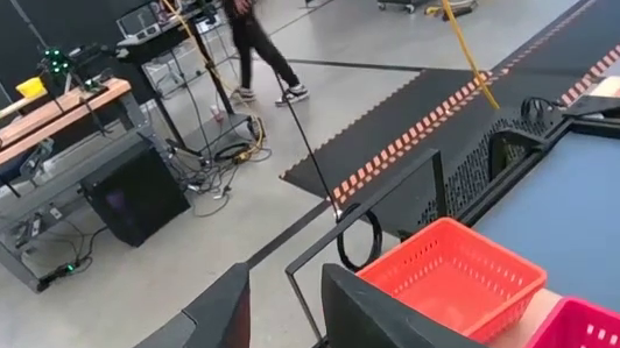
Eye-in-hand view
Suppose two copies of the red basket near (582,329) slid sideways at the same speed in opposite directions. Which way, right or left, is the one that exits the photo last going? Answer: Left
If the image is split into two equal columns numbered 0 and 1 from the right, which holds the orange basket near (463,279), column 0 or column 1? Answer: Column 0
